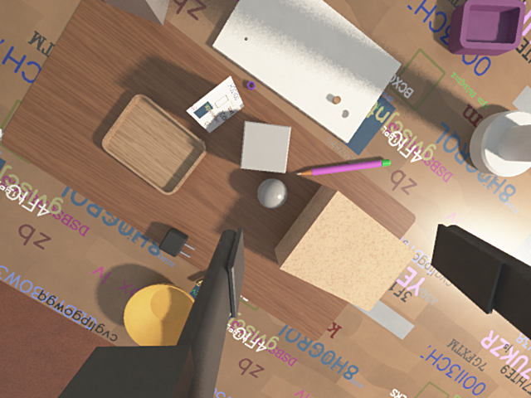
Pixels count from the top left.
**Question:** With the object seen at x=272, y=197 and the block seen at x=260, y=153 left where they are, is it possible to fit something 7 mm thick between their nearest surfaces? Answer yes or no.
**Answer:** yes

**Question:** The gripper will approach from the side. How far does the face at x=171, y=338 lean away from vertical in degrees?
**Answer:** 32°

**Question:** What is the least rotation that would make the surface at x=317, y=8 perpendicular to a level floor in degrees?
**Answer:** 90°

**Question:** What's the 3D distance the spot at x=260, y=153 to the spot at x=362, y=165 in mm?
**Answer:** 150 mm

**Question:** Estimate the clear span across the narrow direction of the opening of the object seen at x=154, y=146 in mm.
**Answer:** 81 mm

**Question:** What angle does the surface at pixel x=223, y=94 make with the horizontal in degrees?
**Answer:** 74°

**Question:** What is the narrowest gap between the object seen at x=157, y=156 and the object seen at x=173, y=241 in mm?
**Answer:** 47 mm

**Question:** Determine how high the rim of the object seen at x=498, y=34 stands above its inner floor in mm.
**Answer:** 13 mm

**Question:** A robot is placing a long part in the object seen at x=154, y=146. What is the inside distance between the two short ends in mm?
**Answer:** 103 mm

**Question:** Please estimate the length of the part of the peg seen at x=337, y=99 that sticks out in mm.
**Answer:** 7 mm

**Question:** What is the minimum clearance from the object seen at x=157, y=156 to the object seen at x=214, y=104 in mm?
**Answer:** 14 mm

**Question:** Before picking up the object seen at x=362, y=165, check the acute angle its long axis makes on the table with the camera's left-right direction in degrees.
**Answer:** 7°

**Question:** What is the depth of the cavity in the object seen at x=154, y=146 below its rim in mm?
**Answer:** 10 mm

